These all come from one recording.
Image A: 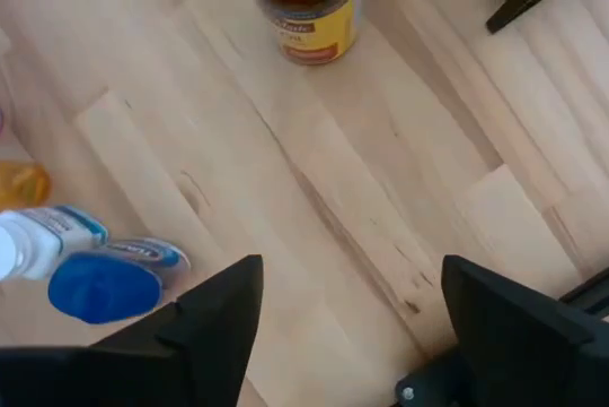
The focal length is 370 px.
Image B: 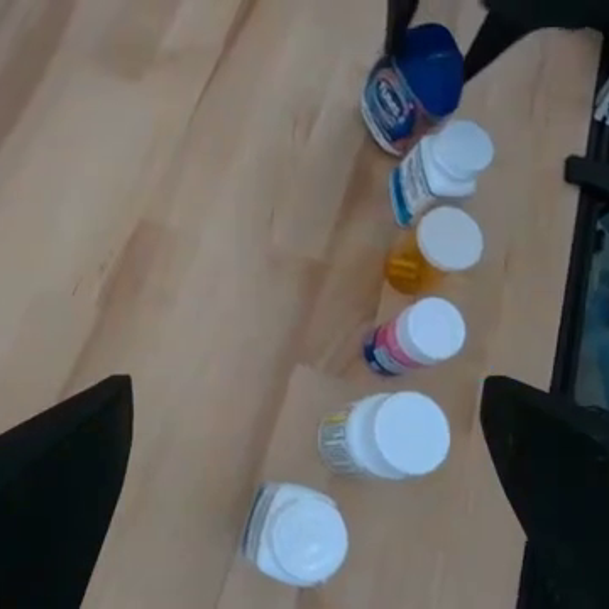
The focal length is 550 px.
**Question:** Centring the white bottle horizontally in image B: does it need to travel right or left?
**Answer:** left

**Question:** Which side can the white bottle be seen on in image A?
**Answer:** left

